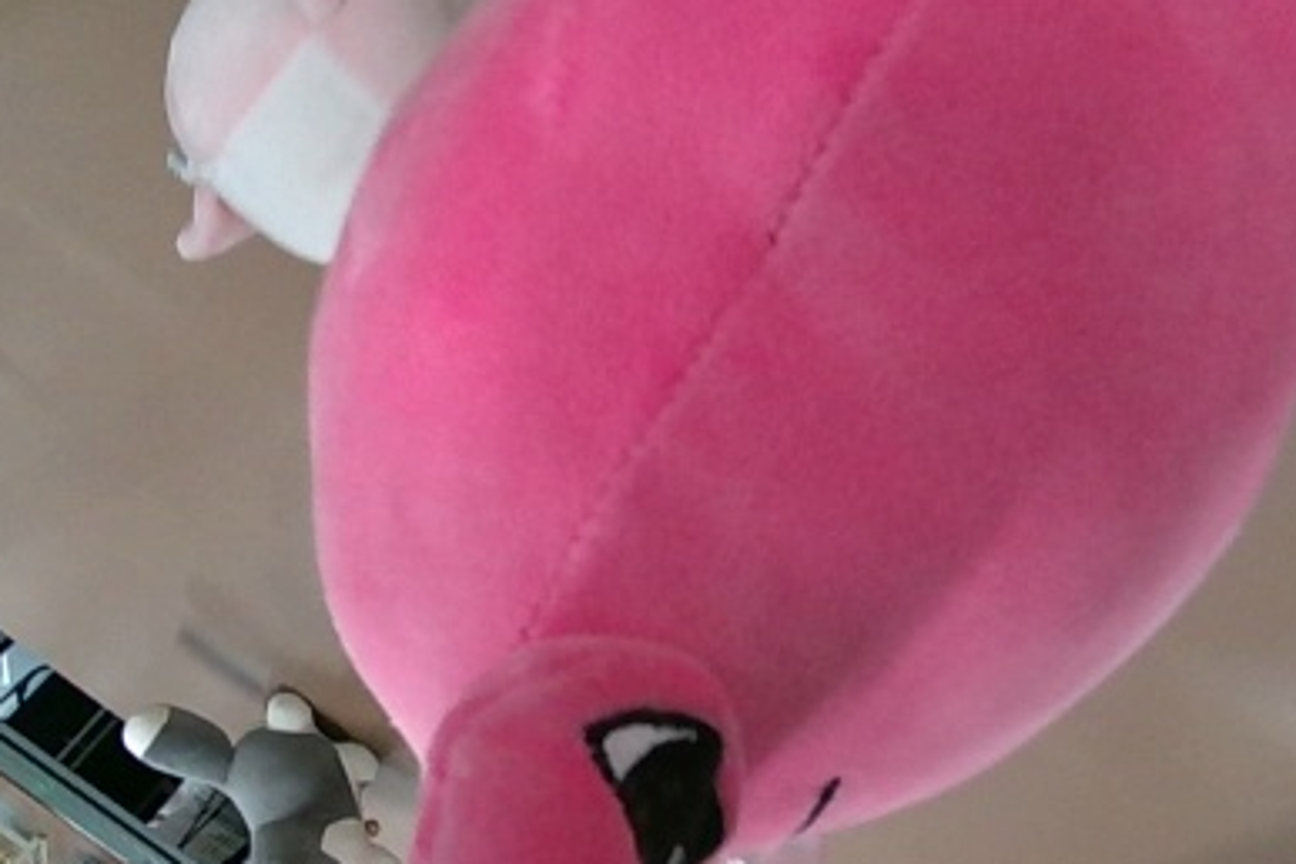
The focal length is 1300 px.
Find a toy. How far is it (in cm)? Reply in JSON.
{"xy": [825, 293], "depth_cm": 14.5}
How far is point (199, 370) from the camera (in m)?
0.851
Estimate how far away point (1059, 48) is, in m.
0.145
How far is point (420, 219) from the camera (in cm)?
15.8
